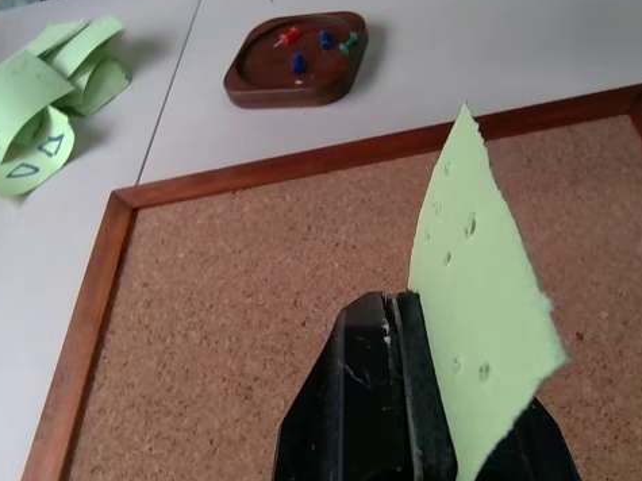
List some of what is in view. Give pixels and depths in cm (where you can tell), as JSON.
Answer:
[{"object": "tray", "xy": [295, 58], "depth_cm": 33.7}, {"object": "pushpins", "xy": [325, 41], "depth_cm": 34.2}, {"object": "green note", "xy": [479, 308]}]

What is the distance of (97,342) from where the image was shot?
0.25m

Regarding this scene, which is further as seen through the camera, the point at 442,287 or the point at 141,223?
the point at 141,223

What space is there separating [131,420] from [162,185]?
0.447 feet

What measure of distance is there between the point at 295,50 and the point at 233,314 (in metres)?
0.19

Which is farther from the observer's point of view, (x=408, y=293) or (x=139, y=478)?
(x=139, y=478)

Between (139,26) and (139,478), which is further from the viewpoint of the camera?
(139,26)

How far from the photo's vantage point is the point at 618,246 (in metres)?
0.20

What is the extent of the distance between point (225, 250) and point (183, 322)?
4.1 cm

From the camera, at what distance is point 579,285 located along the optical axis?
7.70 inches

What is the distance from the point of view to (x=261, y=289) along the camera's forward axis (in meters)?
0.24

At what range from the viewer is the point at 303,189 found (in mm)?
278

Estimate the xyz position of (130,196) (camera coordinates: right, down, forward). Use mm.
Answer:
(-109, -25, 312)

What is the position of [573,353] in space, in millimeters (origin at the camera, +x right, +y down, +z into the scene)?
(89, 40, 181)

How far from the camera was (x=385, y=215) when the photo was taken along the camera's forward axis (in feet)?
0.81

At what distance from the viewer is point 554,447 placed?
59 millimetres

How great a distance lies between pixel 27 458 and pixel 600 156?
10.82 inches

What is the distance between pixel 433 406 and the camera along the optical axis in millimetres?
63
